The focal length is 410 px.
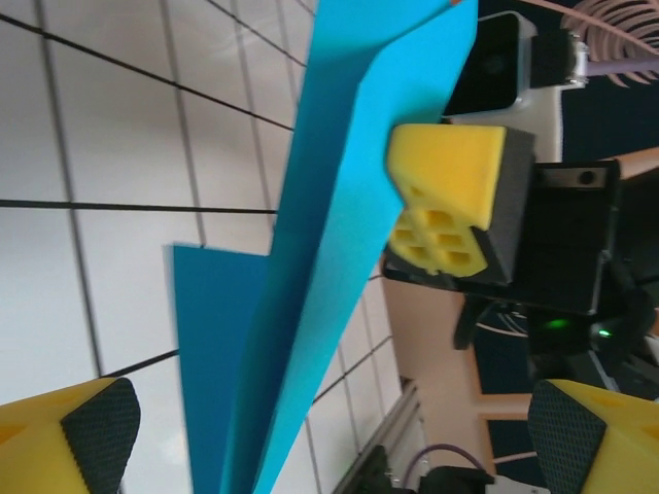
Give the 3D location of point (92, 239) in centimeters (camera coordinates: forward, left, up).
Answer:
(23.6, 13.8, 0.6)

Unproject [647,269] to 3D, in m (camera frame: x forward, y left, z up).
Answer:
(0.216, -0.172, -0.011)

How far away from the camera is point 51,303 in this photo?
0.691ft

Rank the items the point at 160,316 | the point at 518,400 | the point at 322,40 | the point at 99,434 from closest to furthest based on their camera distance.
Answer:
the point at 99,434 → the point at 322,40 → the point at 160,316 → the point at 518,400

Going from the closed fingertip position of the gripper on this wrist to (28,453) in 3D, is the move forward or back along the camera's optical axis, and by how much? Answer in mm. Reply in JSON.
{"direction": "back", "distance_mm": 31}

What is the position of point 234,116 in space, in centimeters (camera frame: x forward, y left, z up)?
(38.2, 8.8, 12.5)

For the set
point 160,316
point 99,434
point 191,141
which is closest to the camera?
point 99,434

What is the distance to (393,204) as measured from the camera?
0.431ft

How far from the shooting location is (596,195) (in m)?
0.164

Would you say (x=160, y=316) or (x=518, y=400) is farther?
(x=518, y=400)

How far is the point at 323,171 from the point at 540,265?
0.107 metres

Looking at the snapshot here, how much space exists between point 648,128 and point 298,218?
2.251 feet

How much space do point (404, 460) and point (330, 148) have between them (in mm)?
635

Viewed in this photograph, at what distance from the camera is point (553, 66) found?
0.182 metres

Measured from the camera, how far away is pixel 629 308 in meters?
0.237

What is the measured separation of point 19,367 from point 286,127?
355 mm

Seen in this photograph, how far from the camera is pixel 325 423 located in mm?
437

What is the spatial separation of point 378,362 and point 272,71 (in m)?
0.419

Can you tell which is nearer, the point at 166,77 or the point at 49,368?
the point at 49,368

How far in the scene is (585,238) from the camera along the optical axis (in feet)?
0.523

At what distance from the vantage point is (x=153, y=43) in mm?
306

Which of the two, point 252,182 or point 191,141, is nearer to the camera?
point 191,141

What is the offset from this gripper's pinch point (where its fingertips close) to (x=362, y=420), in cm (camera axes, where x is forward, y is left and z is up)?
(42.7, -4.4, -18.5)

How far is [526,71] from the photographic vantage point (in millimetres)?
186

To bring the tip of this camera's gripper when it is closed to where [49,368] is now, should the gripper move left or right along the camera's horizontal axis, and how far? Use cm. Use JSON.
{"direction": "left", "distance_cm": 14.3}

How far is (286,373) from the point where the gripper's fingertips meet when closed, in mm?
19

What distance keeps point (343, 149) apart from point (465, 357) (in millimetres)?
673
